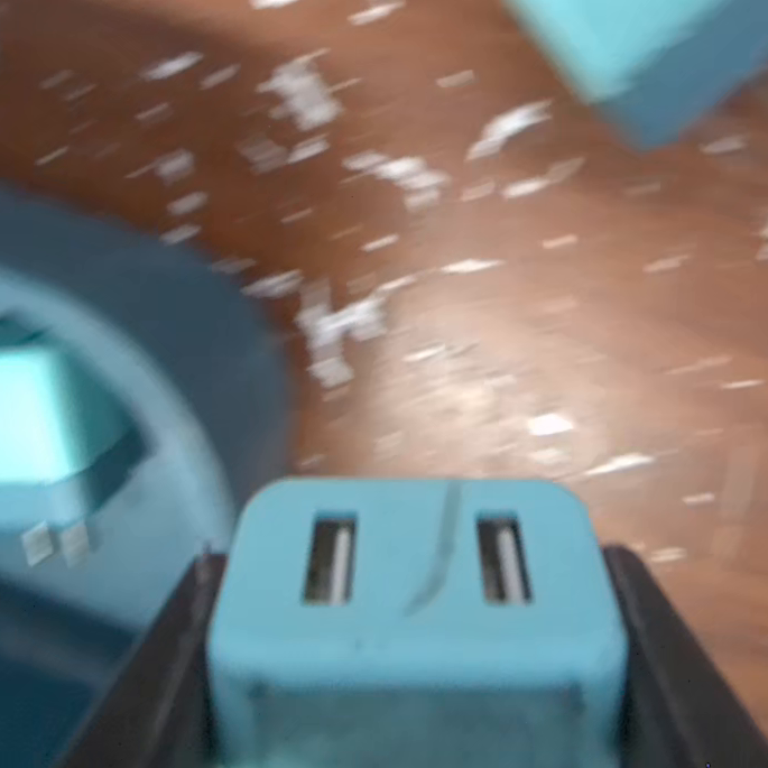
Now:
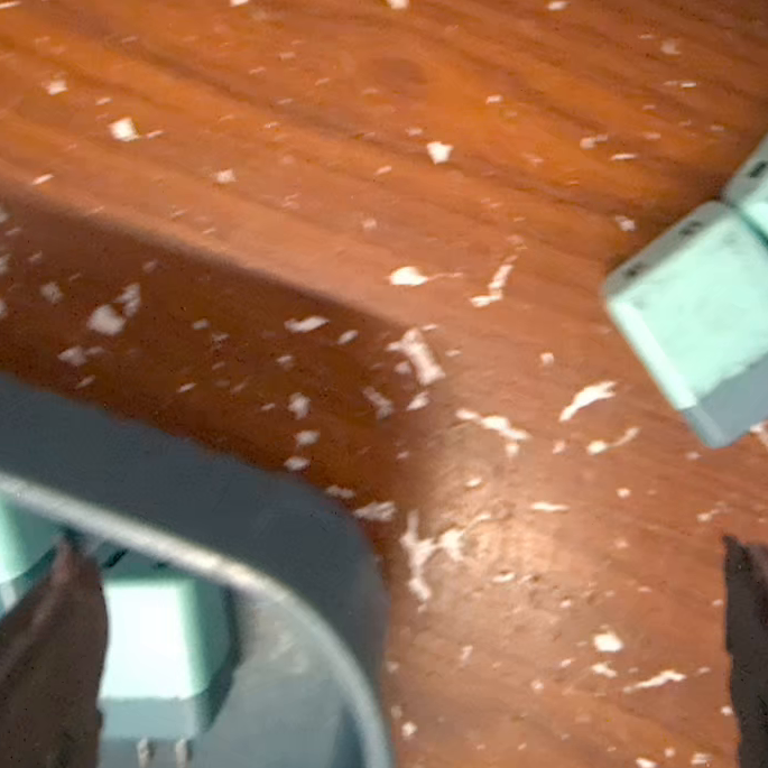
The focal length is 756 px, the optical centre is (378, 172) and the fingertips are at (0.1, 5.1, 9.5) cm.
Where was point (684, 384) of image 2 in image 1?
[606, 61]
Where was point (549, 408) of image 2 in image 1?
[461, 144]
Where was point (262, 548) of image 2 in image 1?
[105, 290]
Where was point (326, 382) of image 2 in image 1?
[199, 137]
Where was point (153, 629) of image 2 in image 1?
[14, 405]
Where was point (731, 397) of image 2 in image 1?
[668, 76]
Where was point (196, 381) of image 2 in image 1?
[59, 149]
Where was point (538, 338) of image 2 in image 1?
[442, 55]
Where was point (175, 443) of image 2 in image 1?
[28, 204]
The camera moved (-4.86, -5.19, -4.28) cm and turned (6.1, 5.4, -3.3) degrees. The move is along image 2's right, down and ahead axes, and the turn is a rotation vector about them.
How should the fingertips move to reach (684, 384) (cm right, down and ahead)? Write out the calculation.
Same point in image 1: (606, 61)
Lens distortion: small, but non-square pixels can throw off triangulation
Estimated depth ≈ 19.2 cm
Right of the camera ≈ 7.8 cm
Down from the camera ≈ 5.0 cm
From the fingertips = (right, down, depth) − fingertips = (7.8, 5.0, 19.2) − (0.1, 5.1, 9.5) = (7.7, -0.1, 9.7) cm
Would the fingertips close on that exact spot? no
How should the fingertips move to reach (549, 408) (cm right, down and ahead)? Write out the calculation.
Same point in image 1: (461, 144)
Lens distortion: small, but non-square pixels can throw off triangulation
Estimated depth ≈ 22.5 cm
Right of the camera ≈ 5.1 cm
Down from the camera ≈ 6.5 cm
From the fingertips = (right, down, depth) − fingertips = (5.1, 6.5, 22.5) − (0.1, 5.1, 9.5) = (5.0, 1.4, 13.0) cm
Would the fingertips close on that exact spot? no
